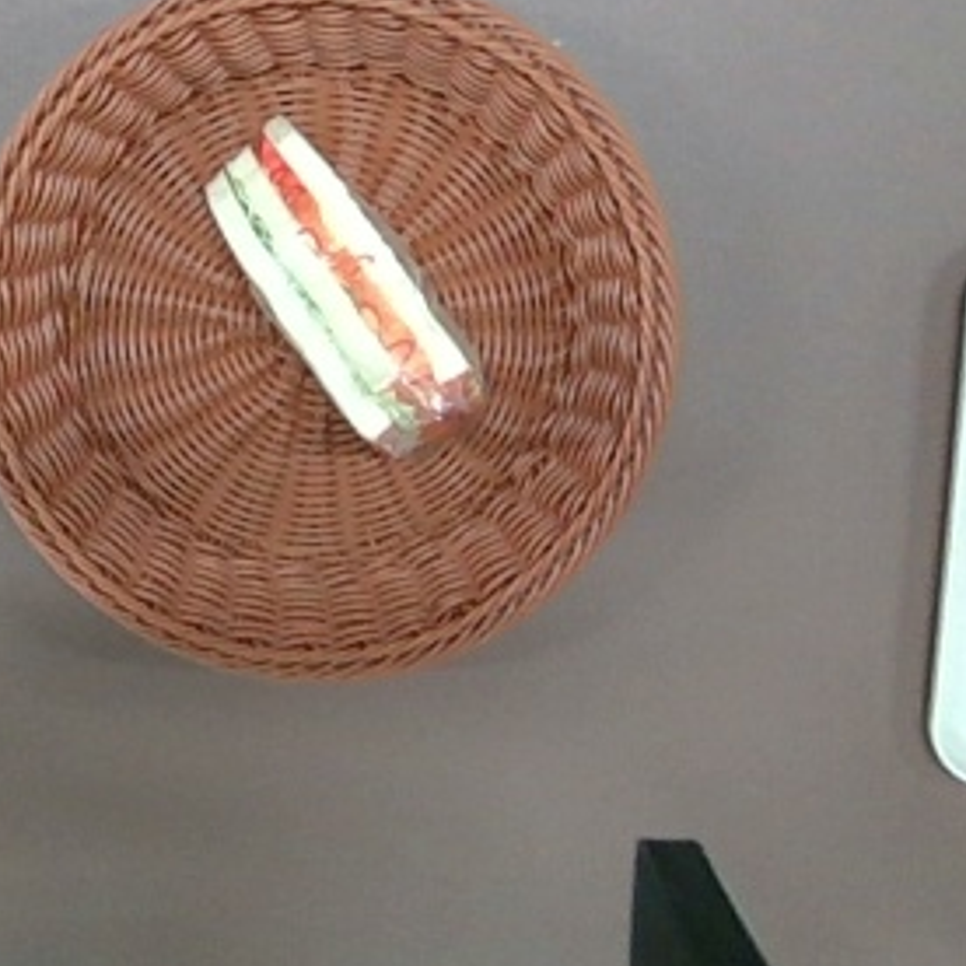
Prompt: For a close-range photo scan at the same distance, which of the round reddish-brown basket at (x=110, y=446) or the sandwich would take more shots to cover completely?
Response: the round reddish-brown basket

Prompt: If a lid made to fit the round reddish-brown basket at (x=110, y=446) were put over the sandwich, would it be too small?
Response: no

